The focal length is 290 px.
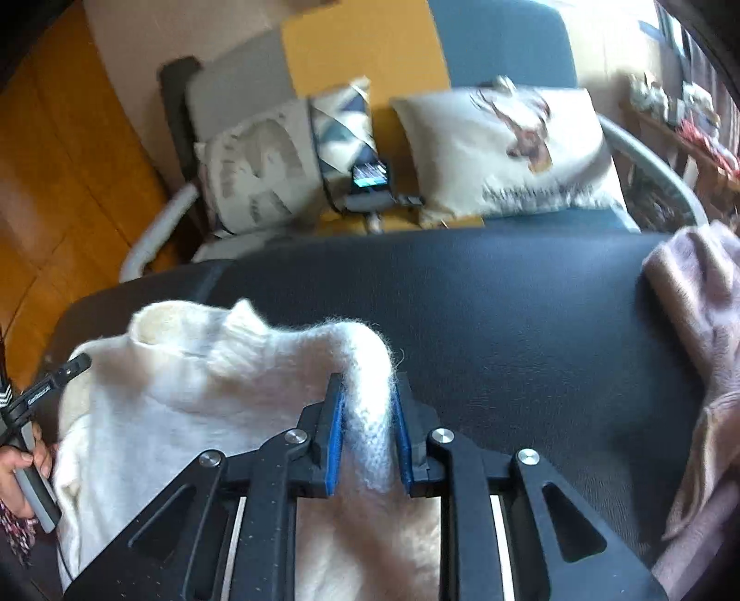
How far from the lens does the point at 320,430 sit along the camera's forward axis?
0.082 metres

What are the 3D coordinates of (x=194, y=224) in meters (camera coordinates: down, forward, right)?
(-0.456, 1.257, -0.920)

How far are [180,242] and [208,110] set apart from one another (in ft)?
2.581

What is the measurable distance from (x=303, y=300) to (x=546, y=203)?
21.21 inches

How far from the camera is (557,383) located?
0.538 ft

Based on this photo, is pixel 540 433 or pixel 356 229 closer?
pixel 540 433

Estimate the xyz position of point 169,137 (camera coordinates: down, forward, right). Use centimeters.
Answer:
(-75.7, 83.4, -87.0)

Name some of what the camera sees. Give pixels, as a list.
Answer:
- collar [241, 324]
- pink garment [699, 324]

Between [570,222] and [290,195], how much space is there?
2.087ft

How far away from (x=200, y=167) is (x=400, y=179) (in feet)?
1.878

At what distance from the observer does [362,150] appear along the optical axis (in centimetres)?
56.7

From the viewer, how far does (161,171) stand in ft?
3.253

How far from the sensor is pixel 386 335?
0.733 ft

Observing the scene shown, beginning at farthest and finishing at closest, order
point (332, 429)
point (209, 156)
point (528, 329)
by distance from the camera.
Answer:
point (209, 156) → point (528, 329) → point (332, 429)

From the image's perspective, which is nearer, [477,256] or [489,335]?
[489,335]

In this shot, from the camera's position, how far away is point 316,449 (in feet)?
0.246

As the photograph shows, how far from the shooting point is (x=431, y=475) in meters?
0.068

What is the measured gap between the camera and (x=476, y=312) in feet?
0.704
